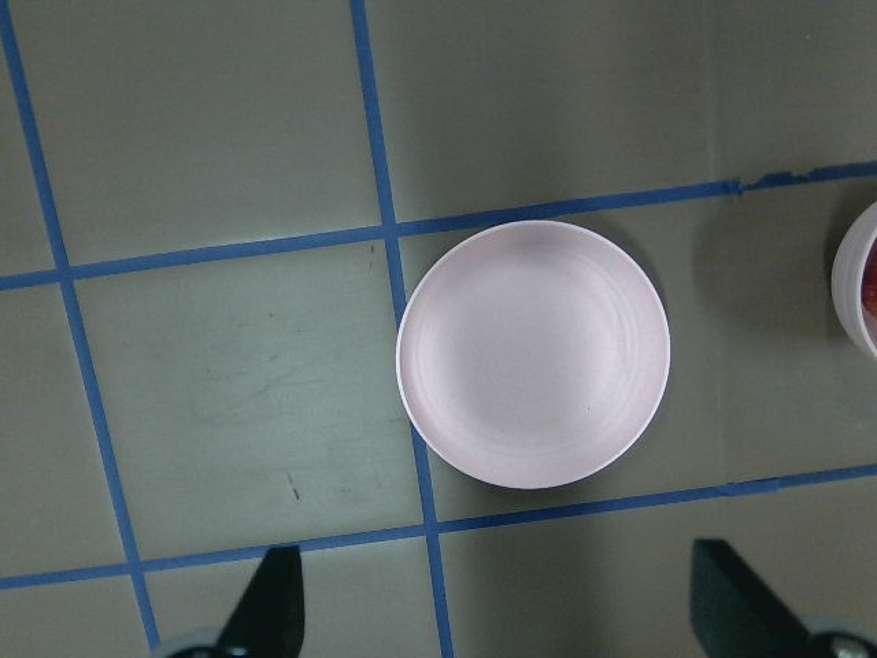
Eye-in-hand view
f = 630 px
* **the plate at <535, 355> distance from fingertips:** 0.33 m
